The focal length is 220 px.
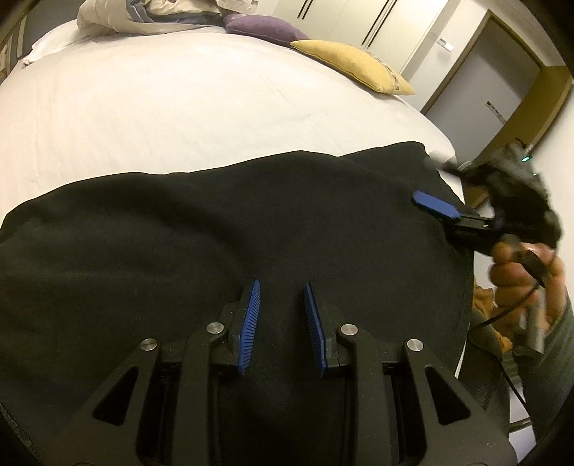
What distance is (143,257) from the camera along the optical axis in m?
0.113

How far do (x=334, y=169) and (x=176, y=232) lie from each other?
0.463 ft

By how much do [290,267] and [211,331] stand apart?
7.3cm

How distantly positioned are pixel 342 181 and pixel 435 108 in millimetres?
2585

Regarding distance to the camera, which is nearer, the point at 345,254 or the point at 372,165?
the point at 345,254

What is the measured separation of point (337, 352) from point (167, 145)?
25.2 cm

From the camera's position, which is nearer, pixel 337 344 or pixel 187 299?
pixel 337 344

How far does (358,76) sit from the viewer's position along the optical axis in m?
0.579

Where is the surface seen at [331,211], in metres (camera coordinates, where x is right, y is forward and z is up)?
(0.035, 0.171, 0.017)

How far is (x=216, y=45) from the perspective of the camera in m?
0.487

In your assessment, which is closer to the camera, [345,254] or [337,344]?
[337,344]

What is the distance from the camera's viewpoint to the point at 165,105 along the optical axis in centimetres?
25.0

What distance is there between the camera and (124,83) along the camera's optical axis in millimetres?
253

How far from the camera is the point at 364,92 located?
0.567 meters

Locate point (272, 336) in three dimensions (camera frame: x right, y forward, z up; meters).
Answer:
(-0.008, 0.117, -0.060)

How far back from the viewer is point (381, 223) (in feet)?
0.604

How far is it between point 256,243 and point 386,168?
19.5cm

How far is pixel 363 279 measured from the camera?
15.2 centimetres

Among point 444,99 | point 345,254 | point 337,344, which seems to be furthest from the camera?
point 444,99

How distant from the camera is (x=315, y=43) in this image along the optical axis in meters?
0.579

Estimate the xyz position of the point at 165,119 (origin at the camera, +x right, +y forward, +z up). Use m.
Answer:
(-0.162, 0.234, 0.153)

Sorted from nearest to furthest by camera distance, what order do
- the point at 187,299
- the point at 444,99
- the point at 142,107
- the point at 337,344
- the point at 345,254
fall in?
1. the point at 337,344
2. the point at 187,299
3. the point at 345,254
4. the point at 142,107
5. the point at 444,99

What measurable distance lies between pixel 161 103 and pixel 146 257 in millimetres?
273
